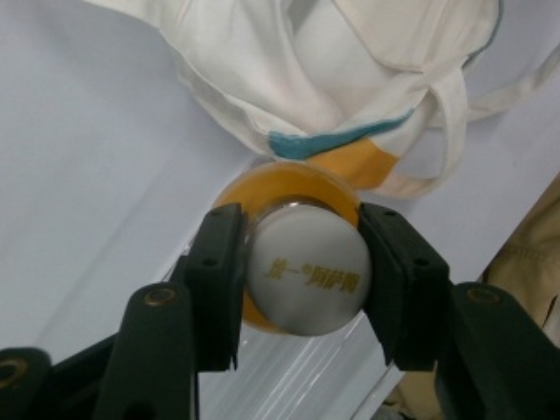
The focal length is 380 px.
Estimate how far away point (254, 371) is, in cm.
31.9
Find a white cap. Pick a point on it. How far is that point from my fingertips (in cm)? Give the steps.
Where the fingertips would meet: at (296, 235), depth ≈ 11.4 cm
White cap: at (308, 272), depth ≈ 8.8 cm
Ahead = object depth - fingertip depth = 8.8 - 11.4 = -2.6 cm
Right of the fingertips ≈ 0.1 cm
Down from the fingertips ≈ 0.7 cm
Straight-line distance = √(ahead² + right² + down²) = √((-2.6)² + 0.1² + 0.7²) = 2.7 cm
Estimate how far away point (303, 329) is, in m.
0.09
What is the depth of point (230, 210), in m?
0.10
